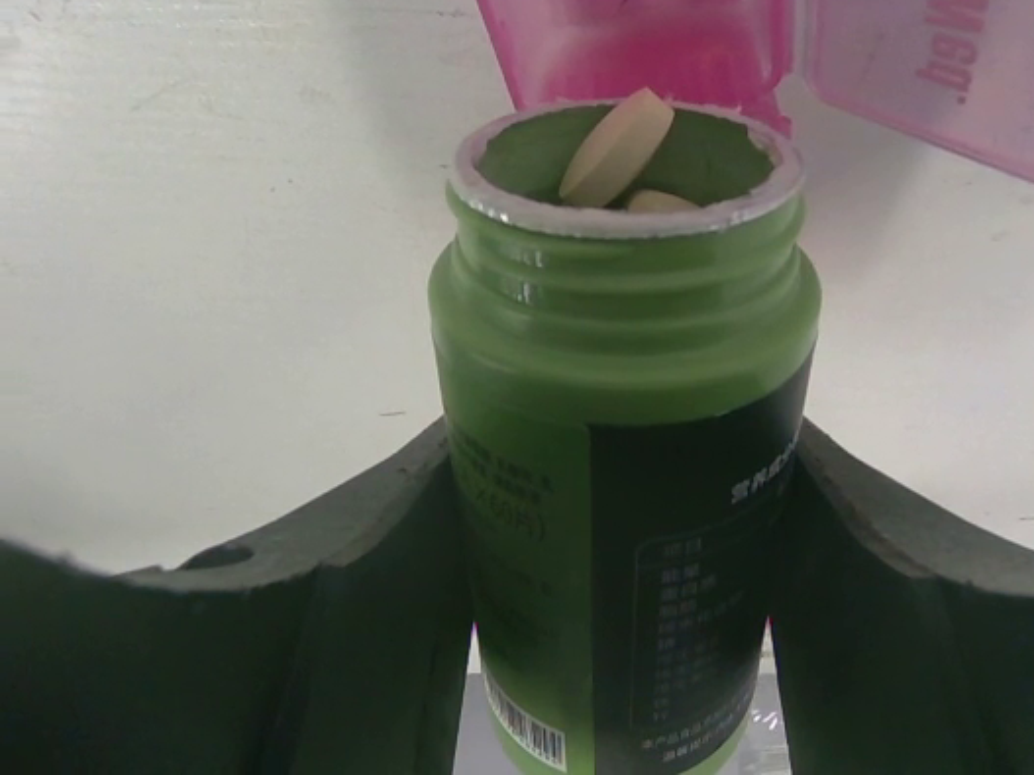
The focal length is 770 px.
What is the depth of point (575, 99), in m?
0.117
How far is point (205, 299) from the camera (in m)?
0.180
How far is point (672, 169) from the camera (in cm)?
10.7
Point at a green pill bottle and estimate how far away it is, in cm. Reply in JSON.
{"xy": [624, 352], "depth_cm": 8.1}
